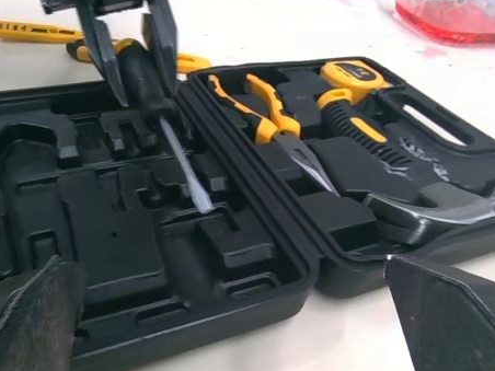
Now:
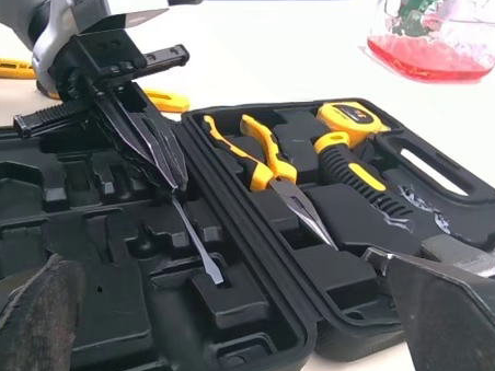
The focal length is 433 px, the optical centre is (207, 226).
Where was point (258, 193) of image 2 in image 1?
[263, 145]
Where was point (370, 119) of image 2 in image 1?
[373, 76]
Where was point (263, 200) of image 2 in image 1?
[268, 152]
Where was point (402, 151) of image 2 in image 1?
[404, 106]
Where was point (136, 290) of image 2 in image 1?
[149, 235]
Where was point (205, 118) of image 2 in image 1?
[210, 78]
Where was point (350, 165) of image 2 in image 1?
[352, 119]
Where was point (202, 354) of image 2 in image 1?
[212, 291]
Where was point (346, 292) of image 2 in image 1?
[348, 233]
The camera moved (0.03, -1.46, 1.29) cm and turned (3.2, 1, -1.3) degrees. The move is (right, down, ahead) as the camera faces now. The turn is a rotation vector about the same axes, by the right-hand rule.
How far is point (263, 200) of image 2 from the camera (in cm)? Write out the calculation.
Same point in image 1: (268, 152)
Lens distortion: small
Without the rotation = (268, 152) rotated by (-3.2, -1, 1.3) degrees = (261, 178)
Parallax in y = 178 - 200 = -22 px
Pixels from centre = 178 - 226 = -48 px
Depth = (focal length · move down - pixels from centre · move ahead) / parallax = (433 · (-1.46) - (-48) · 1.29) / (-22) = (-632.18 - (-61.92)) / (-22) = -570.26 / (-22) = 25.9 cm
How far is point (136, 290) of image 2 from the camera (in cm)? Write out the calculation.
Same point in image 1: (149, 235)
Lens distortion: small
Without the rotation = (149, 235) rotated by (-3.2, -1, 1.3) degrees = (141, 258)
Parallax in y = 258 - 290 = -32 px
Pixels from centre = 258 - 226 = 32 px
Depth = (focal length · move down - pixels from centre · move ahead) / parallax = (433 · (-1.46) - 32 · 1.29) / (-32) = (-632.18 - 41.28) / (-32) = -673.46 / (-32) = 21.0 cm
